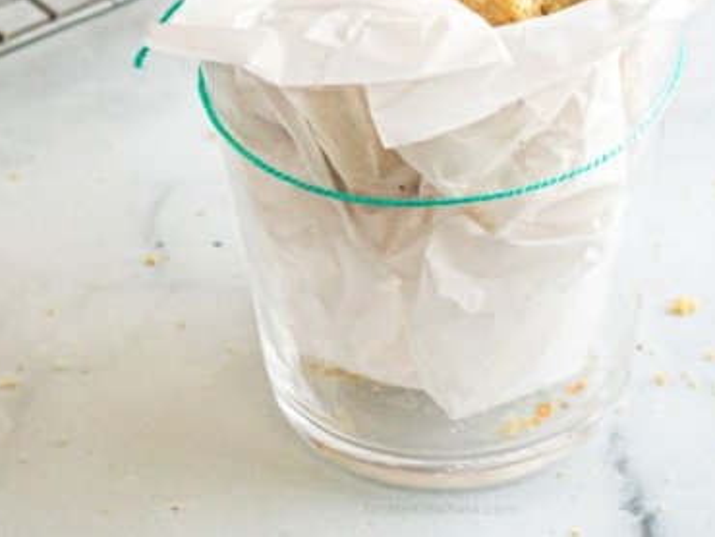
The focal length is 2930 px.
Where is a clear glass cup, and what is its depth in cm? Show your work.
Location: (435, 282)
Edge pixels: (230, 186), (629, 367)
Apparent size = sqrt((629 - 230)^2 + (367 - 186)^2) = 438 px
True size ≈ 7.5 cm
Depth = focal length * true size / apparent size = 2930 * 7.5 / 438 = 50.2 cm
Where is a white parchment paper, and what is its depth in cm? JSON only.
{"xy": [460, 66], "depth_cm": 45.5}
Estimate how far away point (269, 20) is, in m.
0.463
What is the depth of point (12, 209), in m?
0.587
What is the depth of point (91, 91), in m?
0.621
